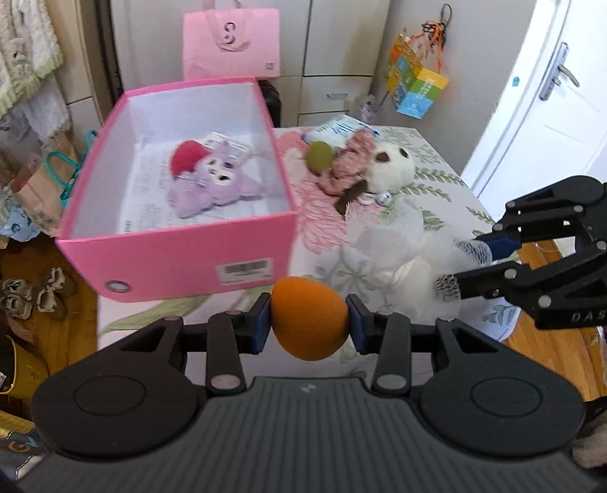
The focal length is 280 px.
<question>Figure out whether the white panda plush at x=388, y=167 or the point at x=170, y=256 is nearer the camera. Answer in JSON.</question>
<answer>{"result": "point at x=170, y=256"}</answer>
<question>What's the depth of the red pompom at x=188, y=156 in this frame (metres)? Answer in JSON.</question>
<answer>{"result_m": 0.349}</answer>
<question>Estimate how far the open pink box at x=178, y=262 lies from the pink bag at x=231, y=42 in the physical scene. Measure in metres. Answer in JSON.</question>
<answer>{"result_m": 0.812}</answer>
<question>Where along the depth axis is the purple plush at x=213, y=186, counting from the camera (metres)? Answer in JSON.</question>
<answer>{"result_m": 0.323}</answer>
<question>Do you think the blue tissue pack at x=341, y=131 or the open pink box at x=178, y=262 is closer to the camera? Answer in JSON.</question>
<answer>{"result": "open pink box"}</answer>
